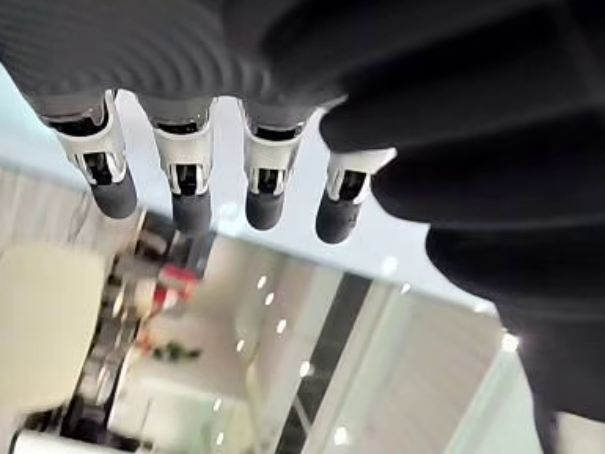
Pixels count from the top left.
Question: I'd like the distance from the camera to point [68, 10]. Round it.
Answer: 3 in.

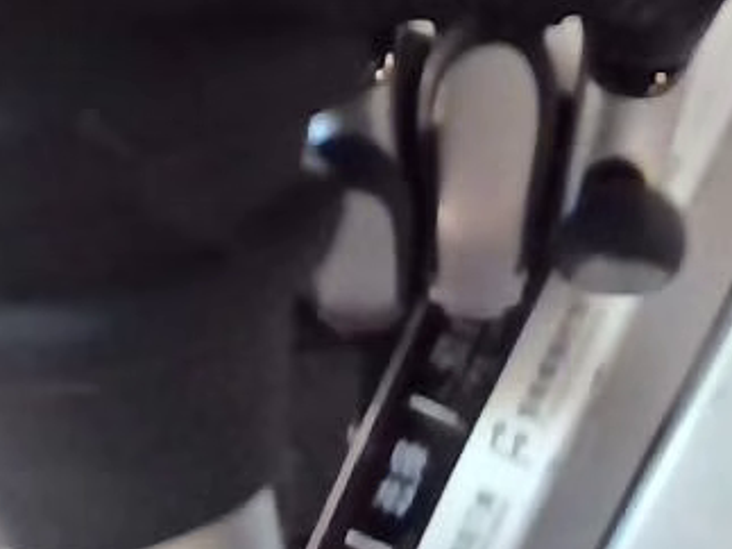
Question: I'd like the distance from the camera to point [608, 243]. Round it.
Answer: 4 in.

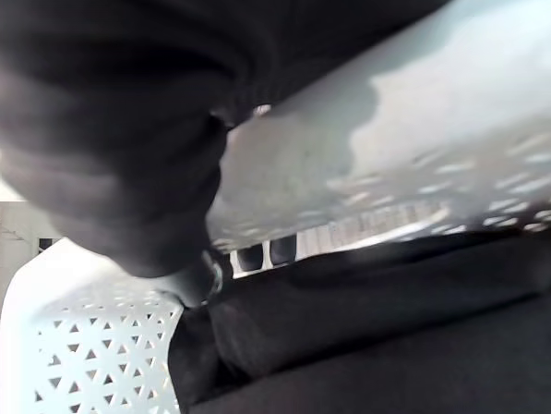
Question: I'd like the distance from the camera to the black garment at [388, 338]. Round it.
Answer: 4 in.

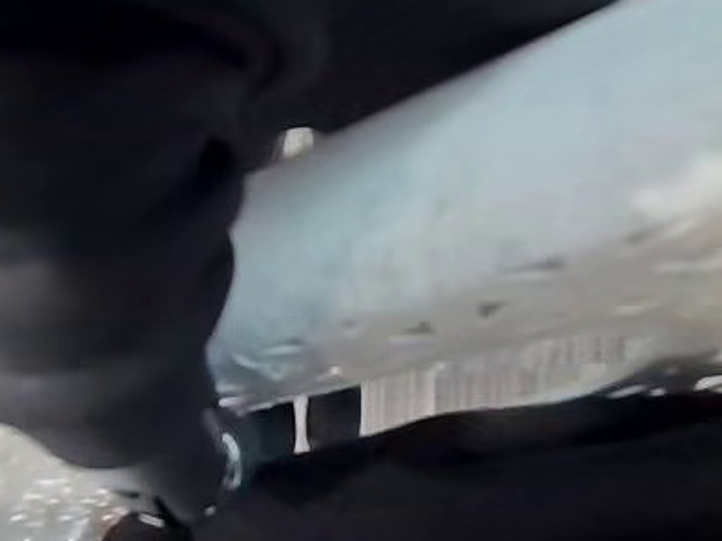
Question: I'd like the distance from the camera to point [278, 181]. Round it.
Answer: 3 in.

